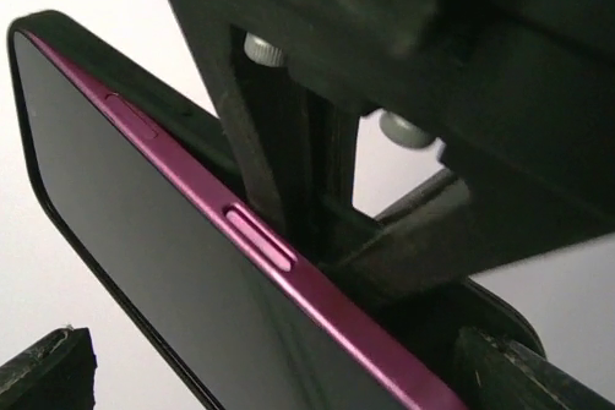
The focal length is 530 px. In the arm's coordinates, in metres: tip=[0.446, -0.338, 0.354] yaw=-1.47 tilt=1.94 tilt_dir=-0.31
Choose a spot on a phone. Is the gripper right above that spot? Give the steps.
Phone: at (315, 391)
Where the gripper would land: (287, 369)
Gap right in the picture ≈ -0.001 m
Gap up in the picture ≈ 0.004 m
Picture right, in the arm's axes = (cos(yaw), sin(yaw)) = (cos(-1.47), sin(-1.47)) = (0.101, -0.995)
Picture up, in the arm's axes = (-sin(yaw), cos(yaw)) = (0.995, 0.101)
Move = gap right * picture right + gap up * picture up = -0.001 * (0.101, -0.995) + 0.004 * (0.995, 0.101) = (0.004, 0.001) m
New position = tip + move = (0.446, -0.338) + (0.004, 0.001) = (0.450, -0.337) m
Distance to move = sqrt(0.004^2 + 0.001^2) = 0.004 m
Lined up (within 0.02 m)? 0.004 < 0.02, so yes
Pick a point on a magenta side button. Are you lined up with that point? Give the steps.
Magenta side button: at (257, 238)
Where the gripper would land: (287, 369)
Gap right in the picture ≈ 0.014 m, after correcting for the viewing angle (in raw pixels, the point is left of the landing spot)
Gap up in the picture ≈ -0.004 m
Picture right, in the arm's axes = (cos(yaw), sin(yaw)) = (cos(-1.47), sin(-1.47)) = (0.101, -0.995)
Picture up, in the arm's axes = (-sin(yaw), cos(yaw)) = (0.995, 0.101)
Move = gap right * picture right + gap up * picture up = 0.014 * (0.101, -0.995) + (-0.004) * (0.995, 0.101) = (-0.003, -0.014) m
New position = tip + move = (0.446, -0.338) + (-0.003, -0.014) = (0.443, -0.352) m
Distance to move = sqrt((-0.003)^2 + (-0.014)^2) = 0.014 m
Lined up (within 0.02 m)? 0.014 < 0.02, so yes
